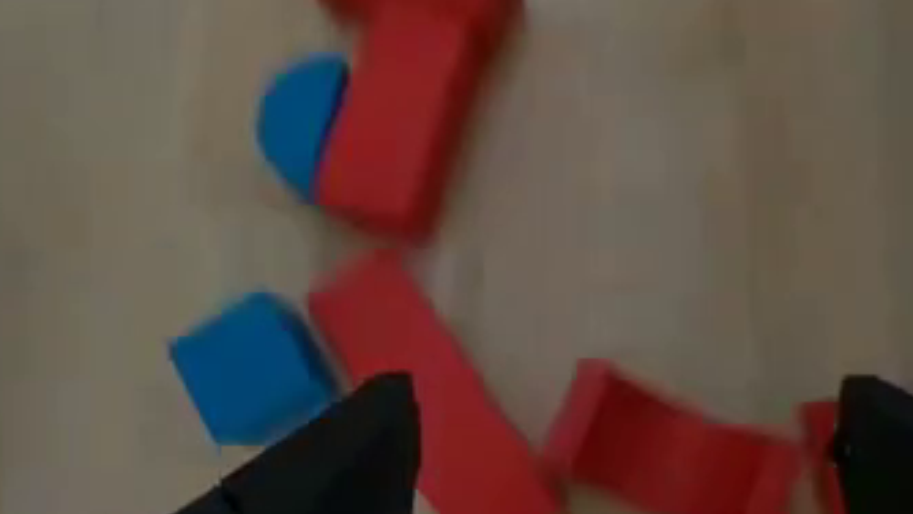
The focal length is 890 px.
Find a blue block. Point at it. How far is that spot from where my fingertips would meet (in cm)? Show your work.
Where the fingertips would meet: at (618, 414), depth ≈ 10.9 cm
Blue block: at (250, 364), depth ≈ 23.2 cm
Forward = object depth - fingertip depth = 23.2 - 10.9 = 12.3 cm
Right of the fingertips ≈ -8.4 cm
Down from the fingertips ≈ 0.8 cm
Total distance = √(forward² + right² + down²) = √(12.3² + (-8.4)² + 0.8²) = 14.9 cm
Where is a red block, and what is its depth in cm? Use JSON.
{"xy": [482, 479], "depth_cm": 23.6}
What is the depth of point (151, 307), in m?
0.27
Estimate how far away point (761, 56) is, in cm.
27.9
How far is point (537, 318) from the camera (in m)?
0.26
